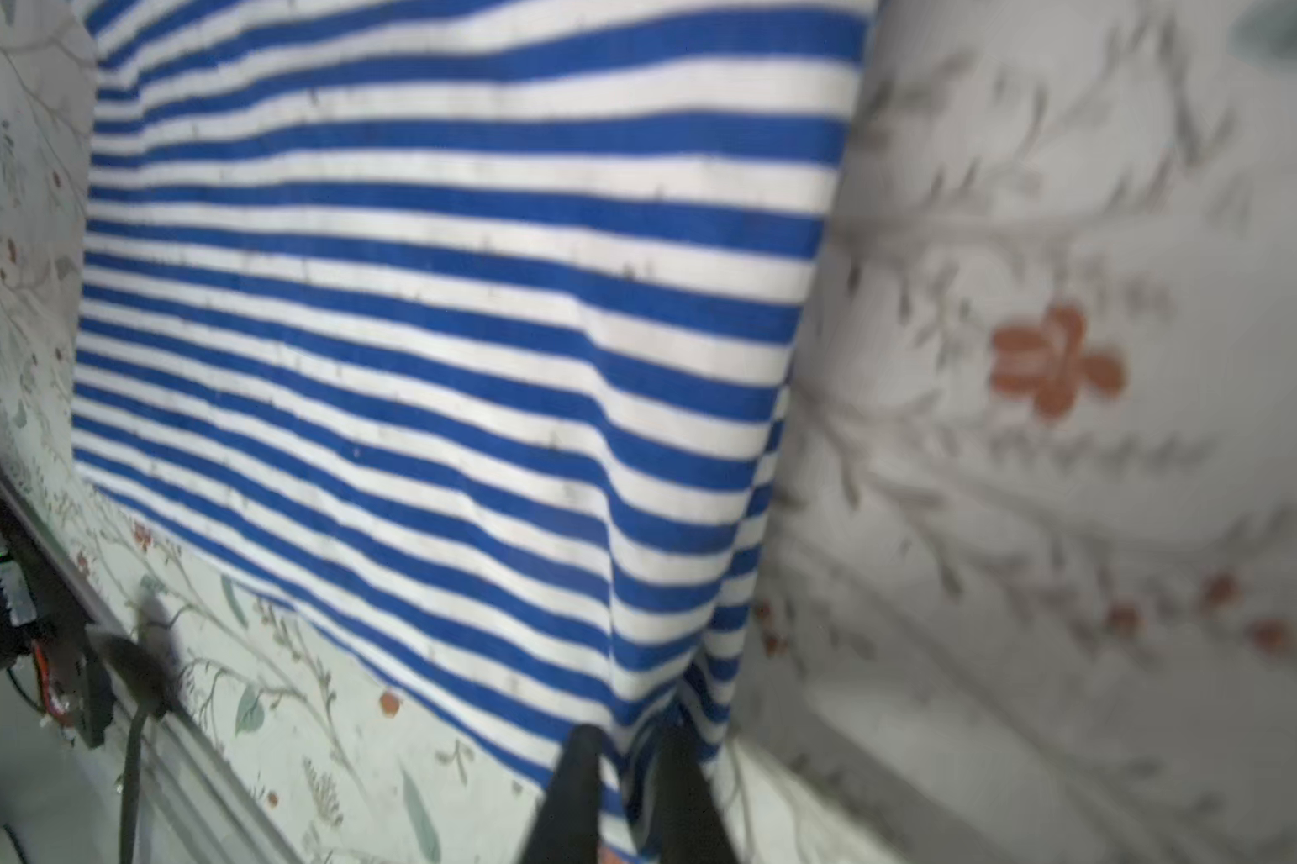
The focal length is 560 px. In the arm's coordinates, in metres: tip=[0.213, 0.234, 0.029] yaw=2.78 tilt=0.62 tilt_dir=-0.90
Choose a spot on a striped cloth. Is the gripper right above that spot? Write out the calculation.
Striped cloth: pixel (464, 179)
Where the gripper would land: (632, 762)
Error right in the image ≈ -0.031 m
Error up in the image ≈ 0.090 m
Image right, in the arm's axes = (cos(yaw), sin(yaw)) = (cos(2.78), sin(2.78)) = (-0.935, 0.354)
Image up, in the arm's axes = (-sin(yaw), cos(yaw)) = (-0.354, -0.935)
Move = error right × image right + error up × image up = -0.031 × (-0.935, 0.354) + 0.090 × (-0.354, -0.935) = (-0.003, -0.095) m
Target = tip + move = (0.213, 0.234) + (-0.003, -0.095) = (0.210, 0.139) m
Length of the move = √((-0.003)² + (-0.095)²) = 0.095 m
Lined up (within 0.02 m)? 0.095 ≥ 0.02, so no
